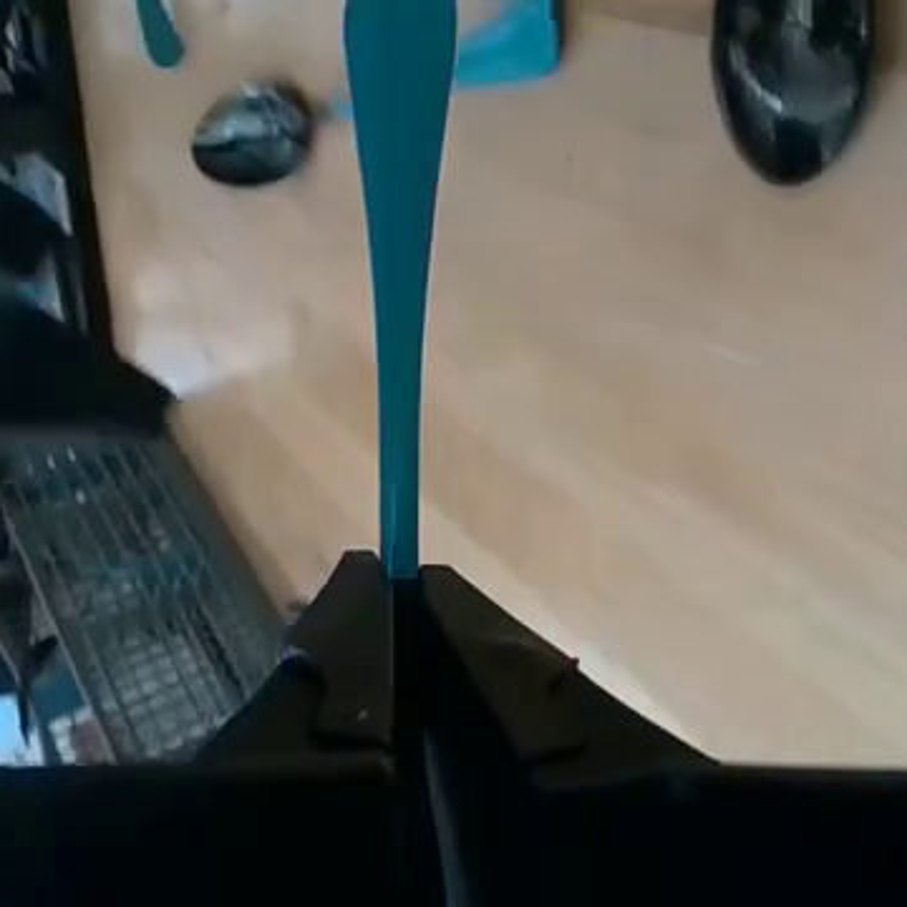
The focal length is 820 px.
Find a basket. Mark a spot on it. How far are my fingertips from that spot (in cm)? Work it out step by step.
Where the fingertips would meet: pixel (420, 604), depth ≈ 11.0 cm
Basket: pixel (114, 593), depth ≈ 51.3 cm
Forward = object depth - fingertip depth = 51.3 - 11.0 = 40.3 cm
Right of the fingertips ≈ -15.4 cm
Down from the fingertips ≈ 6.4 cm
Distance = √(forward² + right² + down²) = √(40.3² + (-15.4)² + 6.4²) = 43.6 cm
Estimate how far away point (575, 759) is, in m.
0.059
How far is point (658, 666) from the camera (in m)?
0.255
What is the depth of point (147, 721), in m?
0.471
